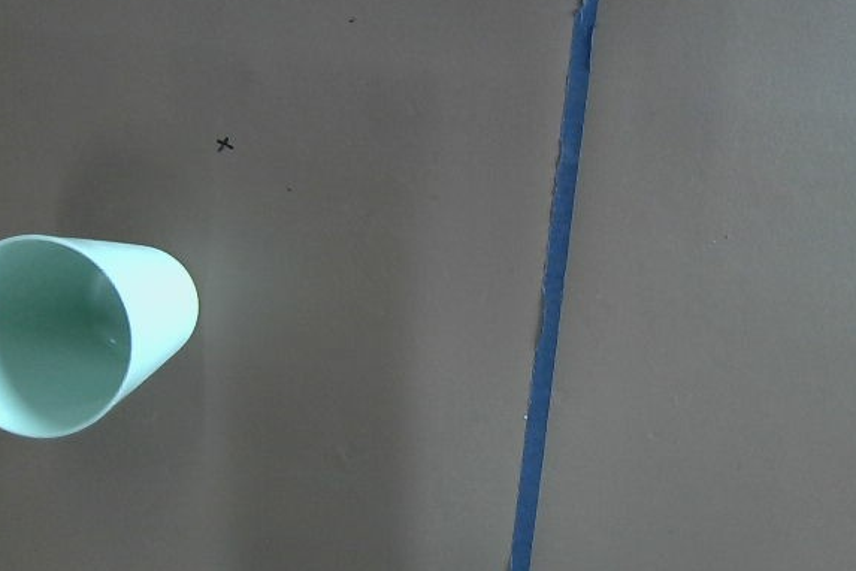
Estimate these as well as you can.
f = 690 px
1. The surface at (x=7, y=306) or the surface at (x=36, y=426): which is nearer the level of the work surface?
It's the surface at (x=7, y=306).
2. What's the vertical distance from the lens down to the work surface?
The camera is at 33.1 cm.
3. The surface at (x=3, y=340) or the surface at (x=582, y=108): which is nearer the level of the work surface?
It's the surface at (x=582, y=108).
